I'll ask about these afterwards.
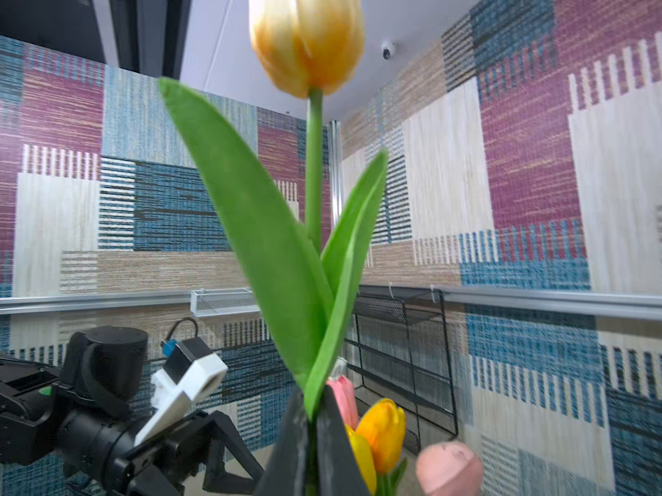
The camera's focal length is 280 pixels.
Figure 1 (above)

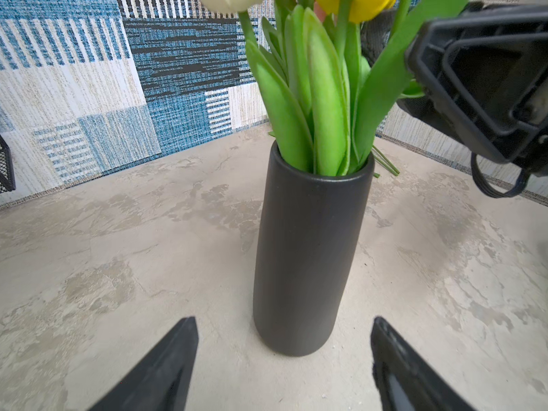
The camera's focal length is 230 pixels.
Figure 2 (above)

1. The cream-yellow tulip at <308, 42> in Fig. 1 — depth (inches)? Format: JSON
{"answer_in": 3.3}
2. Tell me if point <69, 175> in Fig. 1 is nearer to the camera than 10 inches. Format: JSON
{"answer": false}
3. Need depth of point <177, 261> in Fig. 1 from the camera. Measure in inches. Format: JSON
{"answer_in": 28.0}
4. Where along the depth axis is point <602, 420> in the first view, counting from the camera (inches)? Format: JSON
{"answer_in": 18.7}
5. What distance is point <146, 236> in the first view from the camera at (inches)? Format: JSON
{"answer_in": 26.5}
